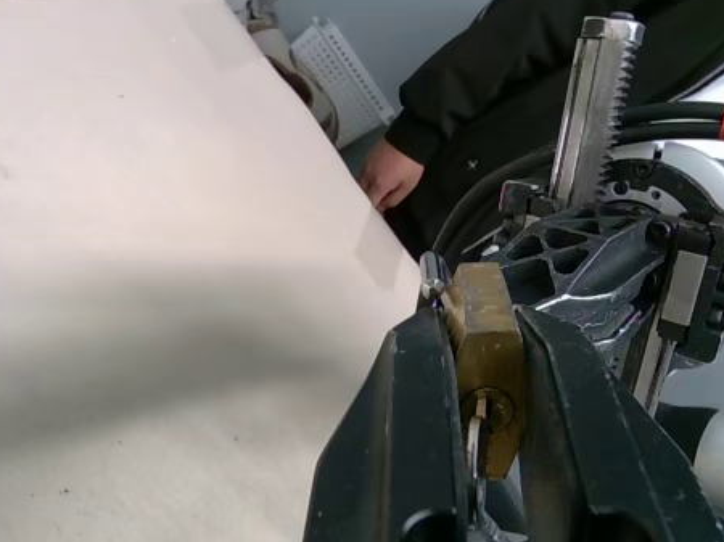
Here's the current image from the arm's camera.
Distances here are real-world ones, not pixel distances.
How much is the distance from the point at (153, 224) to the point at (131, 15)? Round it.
18 centimeters
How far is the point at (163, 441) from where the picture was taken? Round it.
27 centimeters
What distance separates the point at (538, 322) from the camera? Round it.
9 centimeters
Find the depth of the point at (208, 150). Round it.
43 centimeters
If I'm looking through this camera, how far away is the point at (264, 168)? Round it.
49 centimeters
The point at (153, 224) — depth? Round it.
34 centimeters
